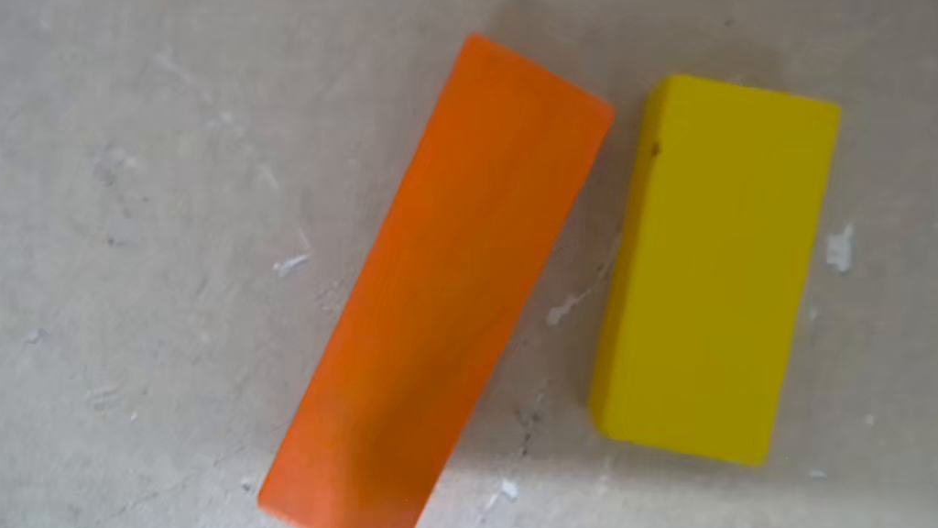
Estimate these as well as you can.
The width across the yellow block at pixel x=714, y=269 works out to 3.2 centimeters.
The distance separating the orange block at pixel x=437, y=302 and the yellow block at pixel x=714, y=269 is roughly 4.9 centimeters.
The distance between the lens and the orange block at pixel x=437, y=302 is 11.1 centimeters.
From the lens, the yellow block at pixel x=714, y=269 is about 10.7 centimeters away.
